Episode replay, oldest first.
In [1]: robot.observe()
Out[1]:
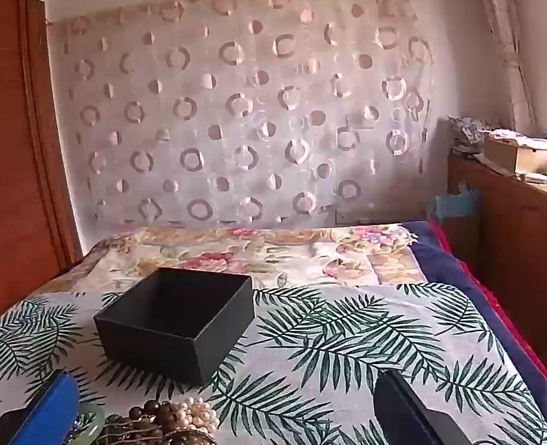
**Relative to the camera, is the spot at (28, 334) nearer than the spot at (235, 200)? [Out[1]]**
yep

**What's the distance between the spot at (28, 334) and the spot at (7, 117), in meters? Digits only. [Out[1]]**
1.04

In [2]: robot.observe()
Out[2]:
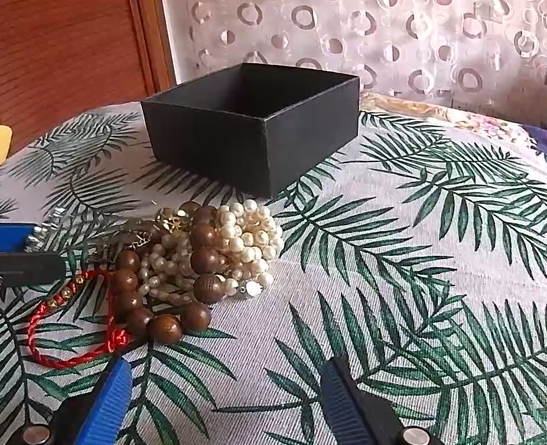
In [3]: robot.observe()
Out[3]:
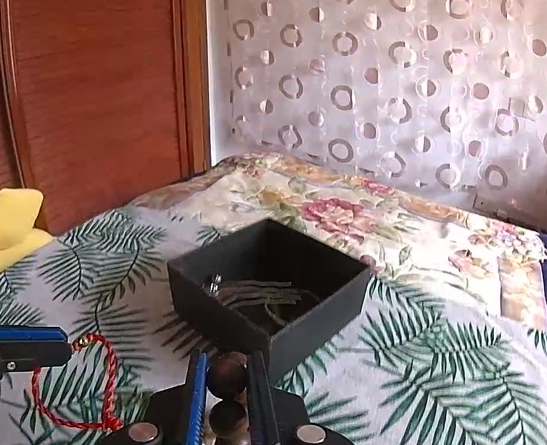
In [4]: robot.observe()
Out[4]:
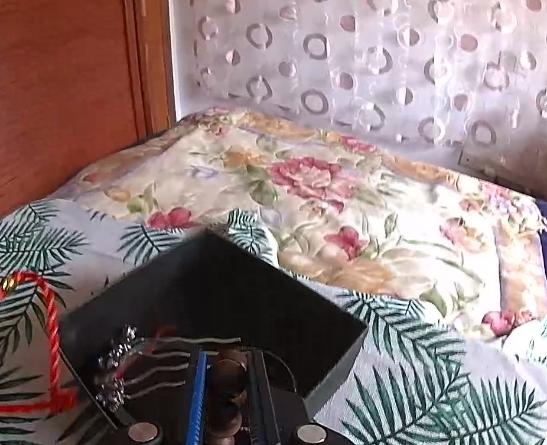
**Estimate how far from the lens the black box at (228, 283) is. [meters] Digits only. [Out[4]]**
0.24

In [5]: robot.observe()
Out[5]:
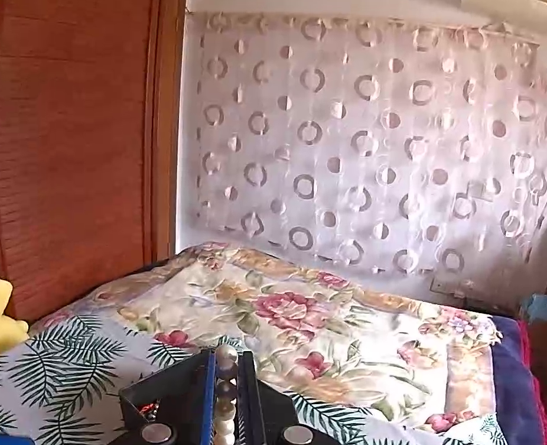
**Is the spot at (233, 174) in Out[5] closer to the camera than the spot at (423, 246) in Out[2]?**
nope

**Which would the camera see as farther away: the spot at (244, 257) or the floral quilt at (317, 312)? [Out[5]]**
spot at (244, 257)

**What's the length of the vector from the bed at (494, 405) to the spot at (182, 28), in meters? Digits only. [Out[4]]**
2.31

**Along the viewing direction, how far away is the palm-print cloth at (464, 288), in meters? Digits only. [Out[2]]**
0.17

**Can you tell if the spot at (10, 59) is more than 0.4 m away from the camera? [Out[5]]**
yep

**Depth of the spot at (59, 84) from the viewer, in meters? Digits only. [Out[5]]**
0.93

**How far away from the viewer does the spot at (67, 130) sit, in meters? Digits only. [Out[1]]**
2.11

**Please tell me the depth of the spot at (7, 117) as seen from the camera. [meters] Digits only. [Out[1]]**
1.03

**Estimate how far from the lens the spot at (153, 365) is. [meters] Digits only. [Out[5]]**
0.45

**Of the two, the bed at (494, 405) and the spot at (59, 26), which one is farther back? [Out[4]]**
spot at (59, 26)

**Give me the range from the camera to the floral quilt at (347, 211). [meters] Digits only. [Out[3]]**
1.24

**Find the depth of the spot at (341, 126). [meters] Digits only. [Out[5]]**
2.03

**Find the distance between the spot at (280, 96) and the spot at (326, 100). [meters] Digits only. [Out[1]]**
0.27

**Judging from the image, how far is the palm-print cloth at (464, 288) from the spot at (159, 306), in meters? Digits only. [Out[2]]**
0.16

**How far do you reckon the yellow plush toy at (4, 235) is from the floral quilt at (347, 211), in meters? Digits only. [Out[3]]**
1.02

